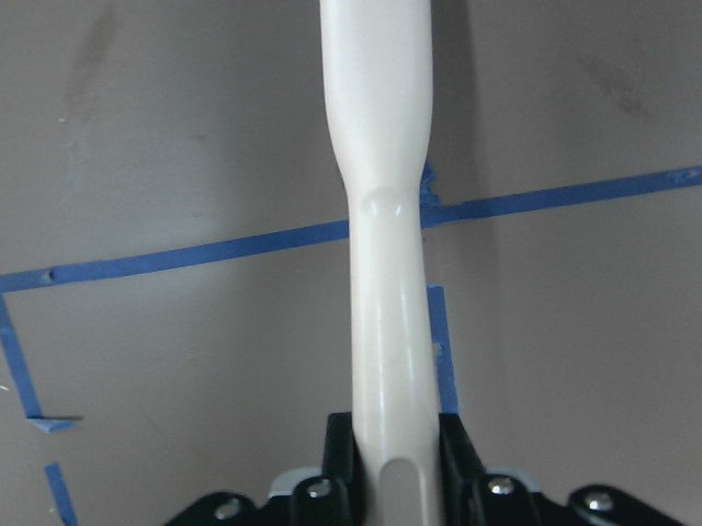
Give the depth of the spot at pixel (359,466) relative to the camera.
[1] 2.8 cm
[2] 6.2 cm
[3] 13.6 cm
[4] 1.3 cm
3
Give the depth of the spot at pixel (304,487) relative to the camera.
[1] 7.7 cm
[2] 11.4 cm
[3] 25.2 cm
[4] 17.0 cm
2
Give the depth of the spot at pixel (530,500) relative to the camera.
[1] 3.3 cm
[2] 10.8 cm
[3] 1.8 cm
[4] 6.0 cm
2
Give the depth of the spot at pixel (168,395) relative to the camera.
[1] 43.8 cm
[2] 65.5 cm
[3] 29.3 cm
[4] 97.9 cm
3
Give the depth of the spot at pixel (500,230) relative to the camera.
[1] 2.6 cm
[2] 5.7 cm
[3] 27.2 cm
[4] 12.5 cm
3
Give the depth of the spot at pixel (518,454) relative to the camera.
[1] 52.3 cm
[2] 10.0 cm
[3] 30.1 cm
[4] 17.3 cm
3
